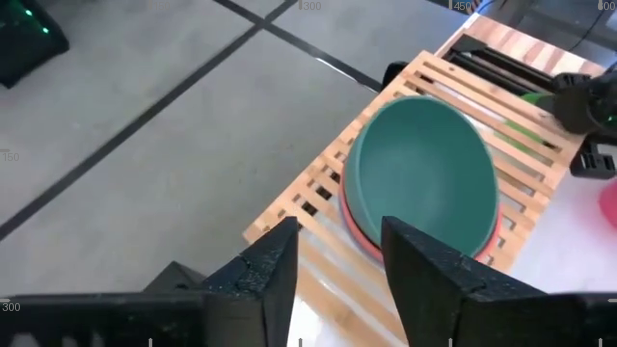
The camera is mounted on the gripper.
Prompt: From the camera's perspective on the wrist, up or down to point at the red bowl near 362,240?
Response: Down.

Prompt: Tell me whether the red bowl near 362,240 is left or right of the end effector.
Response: Right.

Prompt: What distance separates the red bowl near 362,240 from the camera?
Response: 26.2 cm.

